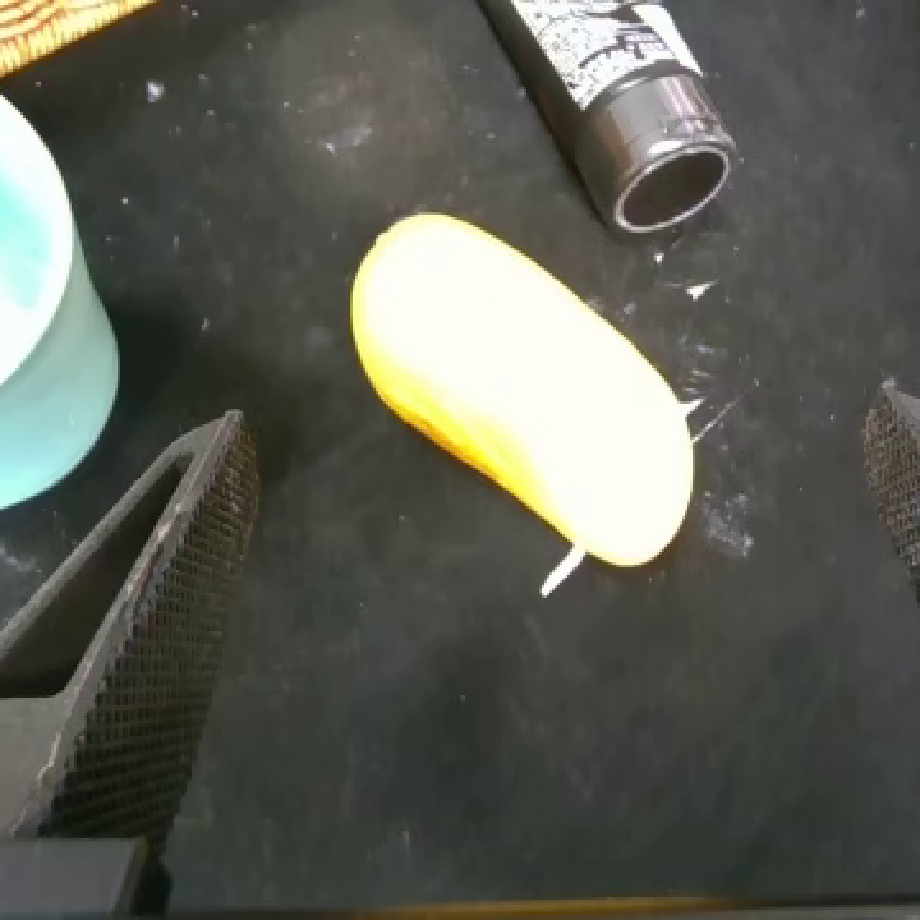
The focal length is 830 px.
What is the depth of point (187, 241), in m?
0.253
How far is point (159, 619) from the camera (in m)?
0.085
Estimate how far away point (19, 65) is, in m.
0.250
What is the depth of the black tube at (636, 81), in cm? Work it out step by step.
Real size ≈ 5.1 cm
Edge pixels: (551, 129), (689, 52)
Size in the image = √((689 - 551)² + (129 - 52)²) = 158 px
Depth = focal length × real size / size in the image = 830 × 5.1 / 158 = 26.8 cm
